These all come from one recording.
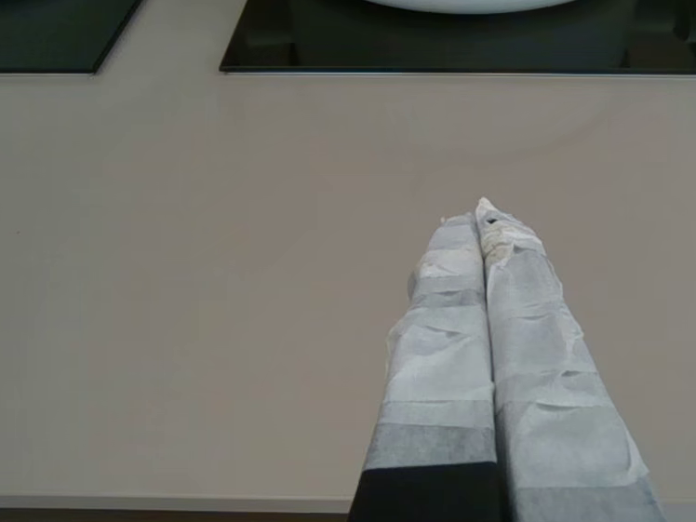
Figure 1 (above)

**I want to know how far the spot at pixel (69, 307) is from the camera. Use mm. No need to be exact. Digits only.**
302

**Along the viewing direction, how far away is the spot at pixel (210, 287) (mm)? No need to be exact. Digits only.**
297

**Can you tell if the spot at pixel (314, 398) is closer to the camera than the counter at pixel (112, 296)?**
Yes

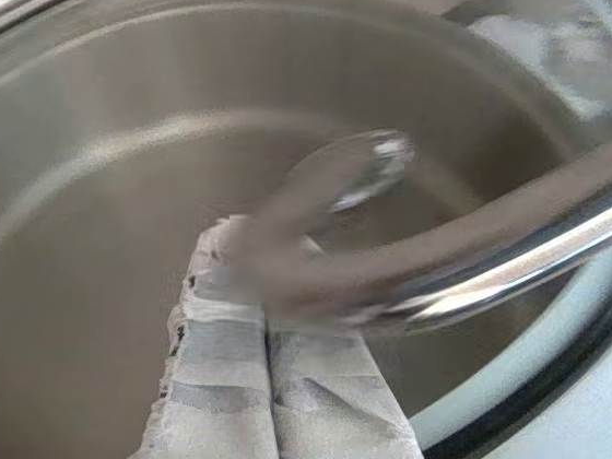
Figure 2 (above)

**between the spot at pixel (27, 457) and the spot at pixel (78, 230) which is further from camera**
spot at pixel (78, 230)

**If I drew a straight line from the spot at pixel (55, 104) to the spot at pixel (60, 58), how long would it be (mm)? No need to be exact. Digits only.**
25

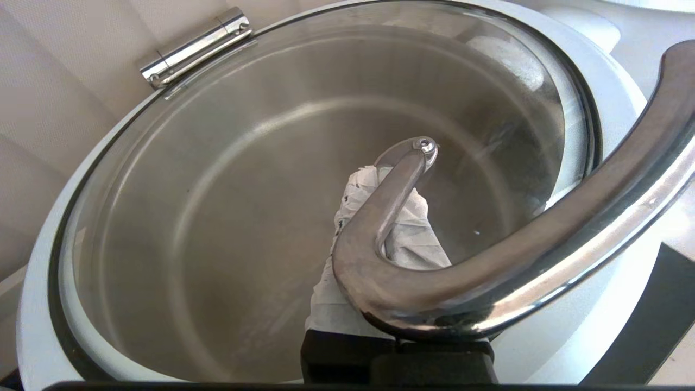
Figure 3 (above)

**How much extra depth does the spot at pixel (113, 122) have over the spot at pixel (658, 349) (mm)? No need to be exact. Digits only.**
97

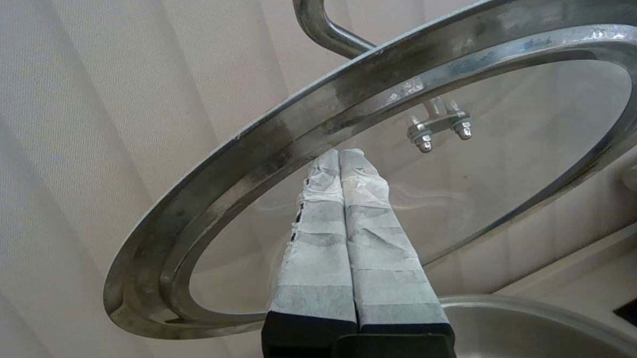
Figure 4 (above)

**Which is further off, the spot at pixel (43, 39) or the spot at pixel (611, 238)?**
spot at pixel (611, 238)

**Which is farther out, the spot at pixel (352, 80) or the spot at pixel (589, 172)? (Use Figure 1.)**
spot at pixel (352, 80)

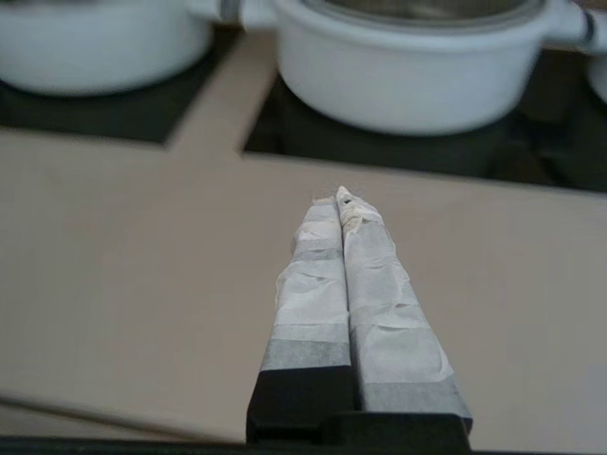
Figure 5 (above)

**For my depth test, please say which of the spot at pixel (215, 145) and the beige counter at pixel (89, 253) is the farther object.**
spot at pixel (215, 145)

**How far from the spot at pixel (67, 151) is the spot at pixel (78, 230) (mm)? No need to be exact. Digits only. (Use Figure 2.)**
45

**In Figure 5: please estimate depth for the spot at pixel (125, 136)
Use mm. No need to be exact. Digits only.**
473

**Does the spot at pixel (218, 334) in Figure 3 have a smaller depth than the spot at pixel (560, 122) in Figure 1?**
Yes

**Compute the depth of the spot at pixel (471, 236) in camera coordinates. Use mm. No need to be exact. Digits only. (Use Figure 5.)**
358

